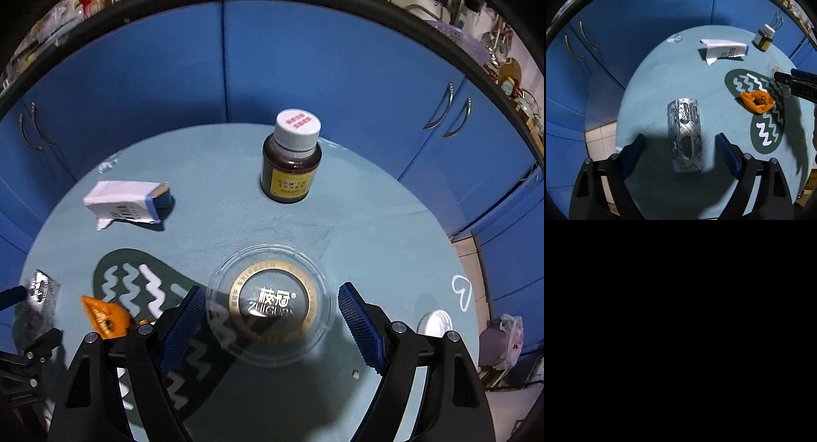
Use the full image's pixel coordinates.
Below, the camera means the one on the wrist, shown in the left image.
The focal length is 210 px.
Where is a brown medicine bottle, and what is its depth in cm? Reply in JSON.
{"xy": [291, 163], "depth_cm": 13.0}
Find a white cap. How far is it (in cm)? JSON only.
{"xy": [436, 322], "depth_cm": 12.0}
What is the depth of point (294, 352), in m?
0.118
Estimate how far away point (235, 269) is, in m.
0.141
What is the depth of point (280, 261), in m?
0.146
